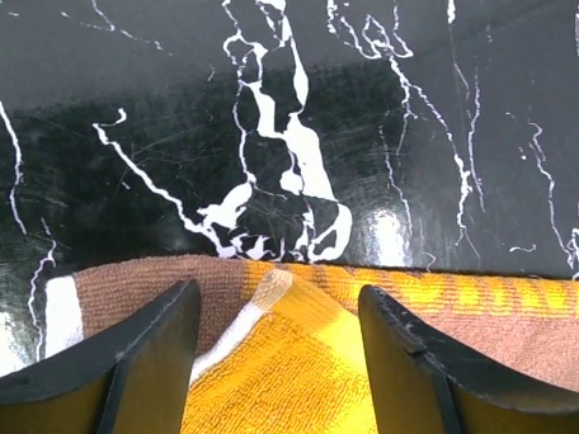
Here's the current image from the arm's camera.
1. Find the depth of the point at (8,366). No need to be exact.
Depth: 14cm.
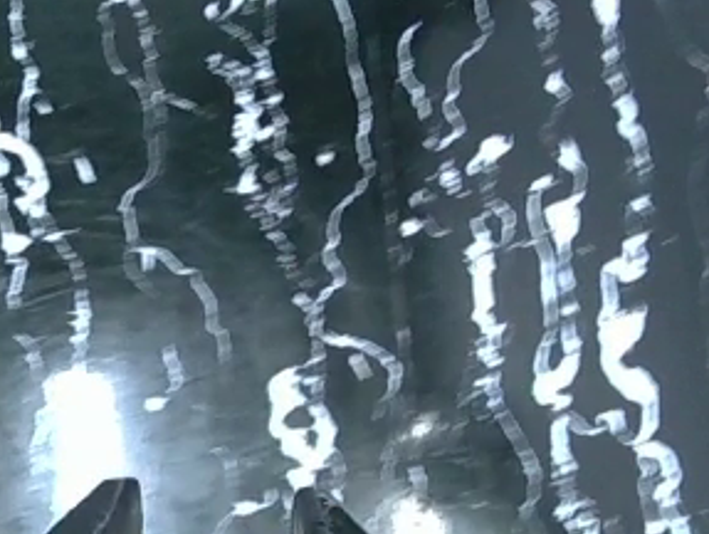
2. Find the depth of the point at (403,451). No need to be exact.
Depth: 42cm.
